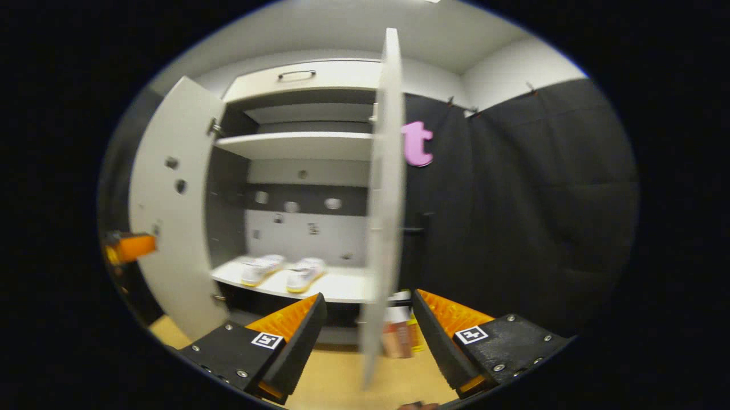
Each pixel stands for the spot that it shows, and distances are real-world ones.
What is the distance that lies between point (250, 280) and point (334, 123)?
2.604ft

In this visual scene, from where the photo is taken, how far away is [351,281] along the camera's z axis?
23.21 inches

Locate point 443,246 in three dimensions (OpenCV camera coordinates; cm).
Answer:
(45.1, 24.6, 97.9)

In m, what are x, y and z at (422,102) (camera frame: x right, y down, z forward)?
(0.390, -0.843, 1.036)

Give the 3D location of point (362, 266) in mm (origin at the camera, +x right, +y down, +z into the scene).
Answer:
(-16, 286, 773)

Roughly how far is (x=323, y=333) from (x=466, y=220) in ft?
3.288

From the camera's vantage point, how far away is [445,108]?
3.443 feet

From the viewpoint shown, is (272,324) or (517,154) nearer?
(272,324)

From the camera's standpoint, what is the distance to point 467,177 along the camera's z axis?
101.4cm

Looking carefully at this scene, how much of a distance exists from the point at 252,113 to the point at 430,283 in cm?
135.9

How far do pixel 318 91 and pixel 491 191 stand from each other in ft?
3.407

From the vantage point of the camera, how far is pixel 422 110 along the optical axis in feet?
3.396

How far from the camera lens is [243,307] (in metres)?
0.514

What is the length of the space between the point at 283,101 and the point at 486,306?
4.871ft

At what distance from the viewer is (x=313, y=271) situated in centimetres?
58.9

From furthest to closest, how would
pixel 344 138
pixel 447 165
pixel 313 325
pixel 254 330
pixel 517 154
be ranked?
pixel 447 165 > pixel 517 154 > pixel 344 138 > pixel 313 325 > pixel 254 330

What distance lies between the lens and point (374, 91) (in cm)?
46.6

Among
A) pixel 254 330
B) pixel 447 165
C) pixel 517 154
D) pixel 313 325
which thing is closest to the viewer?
pixel 254 330

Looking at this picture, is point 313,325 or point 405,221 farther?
point 405,221

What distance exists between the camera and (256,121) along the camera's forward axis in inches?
26.45

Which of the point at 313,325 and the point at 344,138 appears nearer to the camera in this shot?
the point at 313,325

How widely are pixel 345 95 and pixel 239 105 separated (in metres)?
0.421

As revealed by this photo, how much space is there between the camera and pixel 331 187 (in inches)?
31.25
